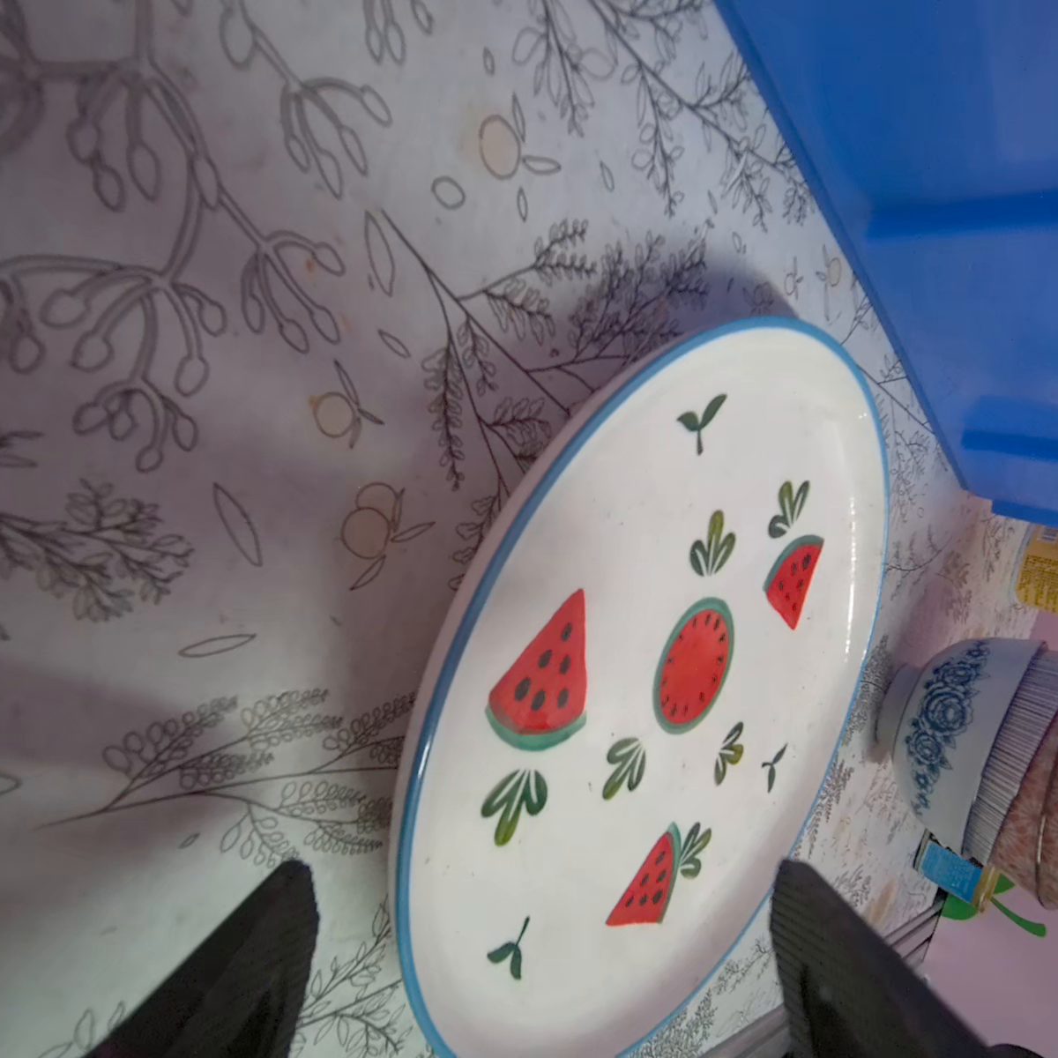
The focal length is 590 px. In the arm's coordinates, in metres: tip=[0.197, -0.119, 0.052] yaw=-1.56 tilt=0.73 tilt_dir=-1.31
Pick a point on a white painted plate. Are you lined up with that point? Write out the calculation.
White painted plate: pixel (662, 516)
Spot straight below the gripper: (433, 790)
Offset right in the picture ≈ 0.071 m
Offset up in the picture ≈ 0.040 m
Picture right, in the arm's axes = (cos(yaw), sin(yaw)) = (cos(-1.56), sin(-1.56)) = (0.011, -1.000)
Picture up, in the arm's axes = (-sin(yaw), cos(yaw)) = (1.000, 0.011)
Move = offset right × picture right + offset up × picture up = 0.071 × (0.011, -1.000) + 0.040 × (1.000, 0.011) = (0.041, -0.071) m
Goal = tip + move = (0.197, -0.119) + (0.041, -0.071) = (0.238, -0.190) m
Length of the move = √(0.041² + (-0.071)²) = 0.082 m
Lined up (within 0.02 m)? 0.082 ≥ 0.02, so no
